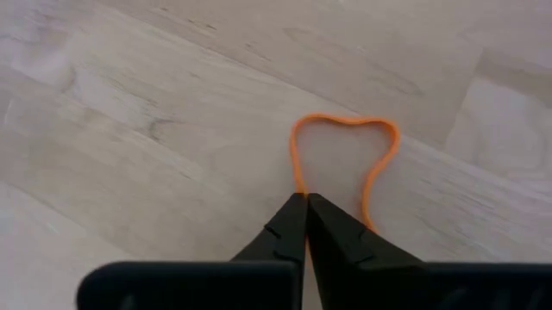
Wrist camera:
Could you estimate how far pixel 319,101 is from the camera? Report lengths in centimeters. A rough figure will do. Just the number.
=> 11
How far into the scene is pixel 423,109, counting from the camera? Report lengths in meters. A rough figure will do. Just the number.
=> 0.11
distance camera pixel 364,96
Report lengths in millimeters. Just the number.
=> 110
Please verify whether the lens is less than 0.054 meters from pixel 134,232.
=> no
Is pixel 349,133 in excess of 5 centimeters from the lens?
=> yes
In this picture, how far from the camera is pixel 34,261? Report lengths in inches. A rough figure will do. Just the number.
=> 5
